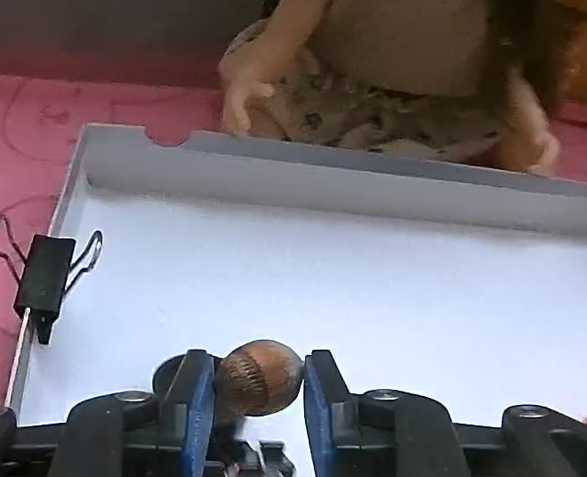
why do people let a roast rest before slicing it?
resting helps the meat hold on to its juices when you cut it.
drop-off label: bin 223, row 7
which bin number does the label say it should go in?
the label says bin 223.
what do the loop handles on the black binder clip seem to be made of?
metal wire
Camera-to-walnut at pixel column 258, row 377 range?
~151 millimetres
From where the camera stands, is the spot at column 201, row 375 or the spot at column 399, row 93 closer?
the spot at column 201, row 375
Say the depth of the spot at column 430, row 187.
~314 millimetres
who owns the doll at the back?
i can't tell who owns the doll just from the photo.
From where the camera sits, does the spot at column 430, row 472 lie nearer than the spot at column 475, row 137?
yep
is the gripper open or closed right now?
it's partly closed, with its two fingers on either side of a round brown thing.
